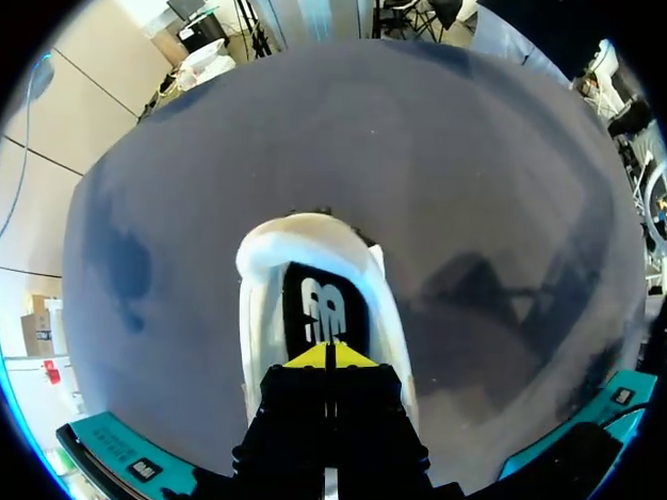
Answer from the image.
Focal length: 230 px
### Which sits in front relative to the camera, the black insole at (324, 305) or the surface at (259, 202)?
black insole at (324, 305)

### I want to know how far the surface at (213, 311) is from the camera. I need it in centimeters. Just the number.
20

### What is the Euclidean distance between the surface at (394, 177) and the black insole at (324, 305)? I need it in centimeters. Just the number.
14

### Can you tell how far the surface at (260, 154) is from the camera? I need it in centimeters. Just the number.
22

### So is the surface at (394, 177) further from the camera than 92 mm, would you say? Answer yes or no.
Yes.

